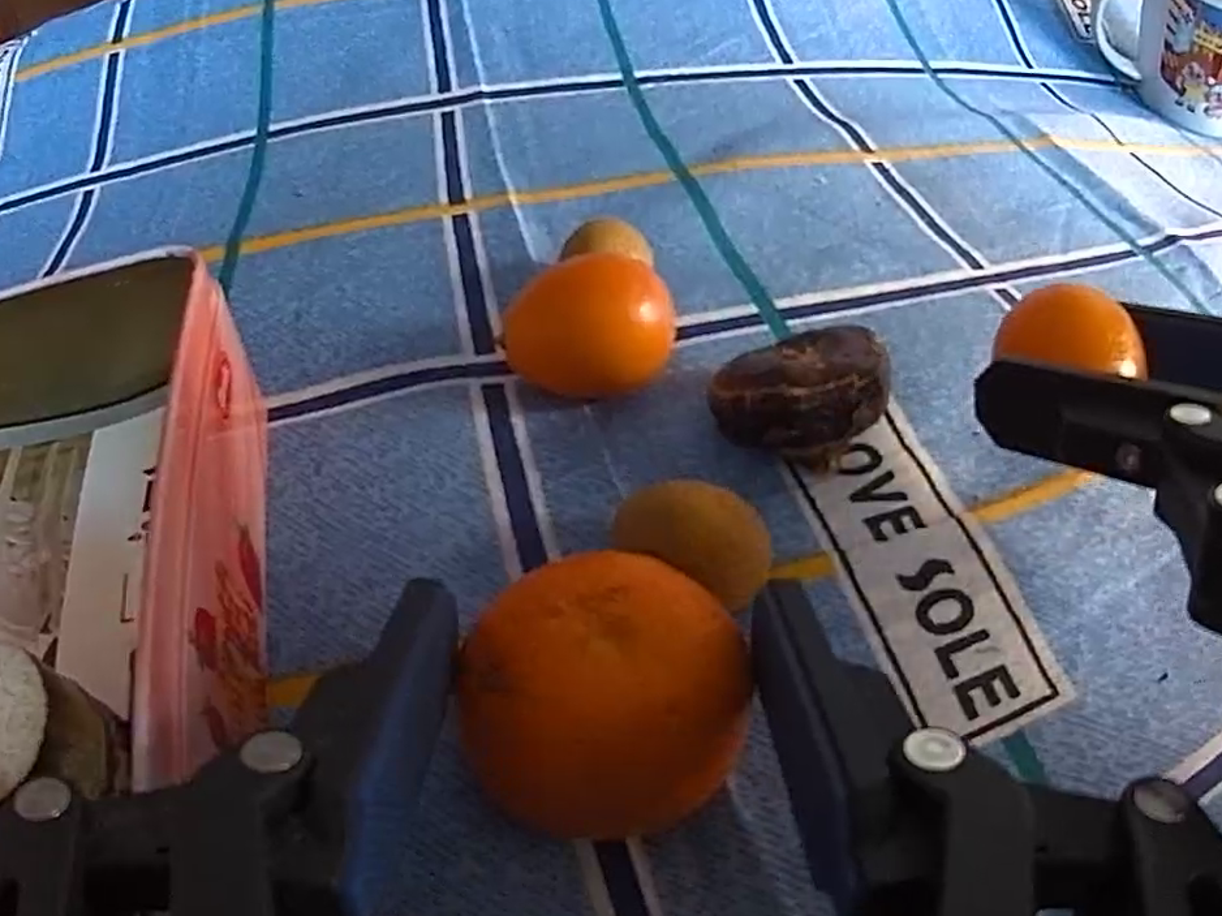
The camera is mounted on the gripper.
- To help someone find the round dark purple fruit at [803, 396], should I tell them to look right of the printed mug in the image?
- No.
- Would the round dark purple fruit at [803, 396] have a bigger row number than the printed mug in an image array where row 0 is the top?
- Yes.
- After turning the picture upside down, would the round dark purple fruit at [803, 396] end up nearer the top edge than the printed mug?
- Yes.
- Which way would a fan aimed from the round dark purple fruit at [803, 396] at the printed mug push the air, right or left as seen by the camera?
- Right.
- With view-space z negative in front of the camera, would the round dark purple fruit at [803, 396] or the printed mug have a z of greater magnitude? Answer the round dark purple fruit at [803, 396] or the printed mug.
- The printed mug.
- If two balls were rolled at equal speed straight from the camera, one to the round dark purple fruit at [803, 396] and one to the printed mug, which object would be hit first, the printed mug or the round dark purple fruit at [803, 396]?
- The round dark purple fruit.
